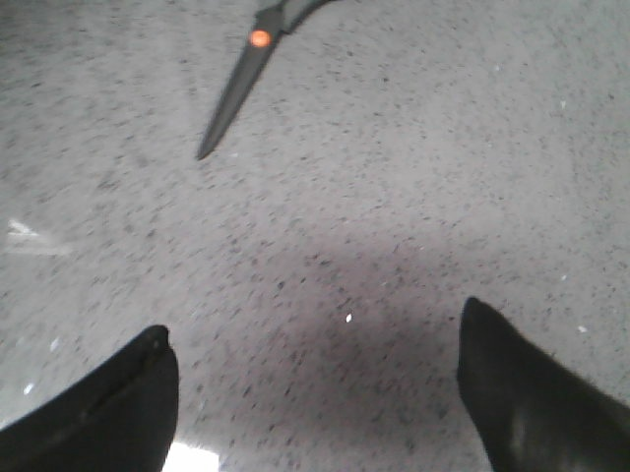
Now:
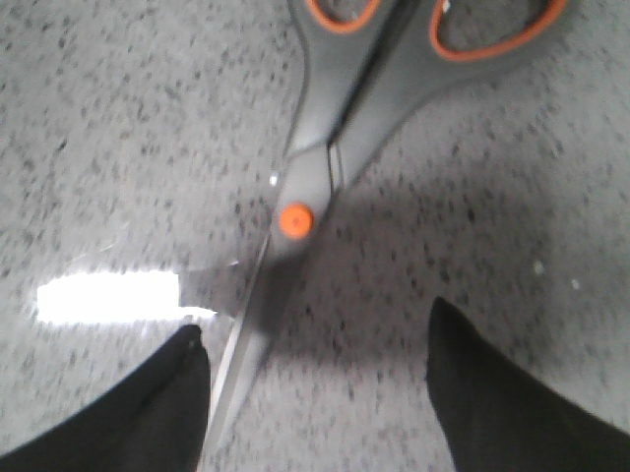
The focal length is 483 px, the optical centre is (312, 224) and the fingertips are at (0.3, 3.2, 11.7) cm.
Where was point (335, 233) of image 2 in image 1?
[281, 50]
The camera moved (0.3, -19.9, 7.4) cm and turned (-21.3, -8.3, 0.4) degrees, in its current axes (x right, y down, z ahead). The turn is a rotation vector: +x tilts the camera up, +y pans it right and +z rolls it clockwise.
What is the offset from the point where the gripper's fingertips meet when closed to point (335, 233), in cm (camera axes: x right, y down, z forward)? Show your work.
Match in image 1: (281, 50)
Lens distortion: small
Without the rotation = (281, 50) rotated by (21.3, 8.3, -0.4) degrees = (351, -198)
Disparity in y = -198 − 233 = -431 px
Pixels from centre = -198 − 224 = -422 px
Depth = (focal length × move down − pixels from centre × move ahead) ÷ disparity = (483 × (-19.9) − (-422) × 7.4) ÷ (-431) = (-9611.7 − (-3122.8)) ÷ (-431) = -6488.9 ÷ (-431) = 15.1 cm
Right of the camera = (x − centre x) × depth ÷ focal length = (335 − 312) × 15.1 ÷ 483 = 0.7 cm
Down from the camera = (y − centre y) × depth ÷ focal length = (233 − 224) × 15.1 ÷ 483 = 0.3 cm
Offset = (right, down, depth) − fingertips = (0.7, 0.3, 15.1) − (0.3, 3.2, 11.7) = (0.4, -2.9, 3.4) cm
Is that point where the fingertips would close? no
